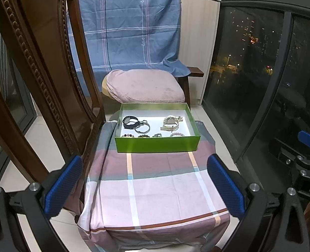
Query: the pink plaid cloth at pixel (156, 190) or the black watch at pixel (130, 120) nearer to camera
Result: The pink plaid cloth
Query: Which one is closer to the lens, the green box at pixel (156, 143) or the pink cushion at pixel (144, 88), in this image?
Result: The green box
Query: Give me the range from the camera to the cream watch at pixel (171, 122).
Result: 61.5cm
Query: How much more distant than the carved wooden chair at pixel (27, 65) is the blue sheet at pixel (129, 27)?
Result: 81.6cm
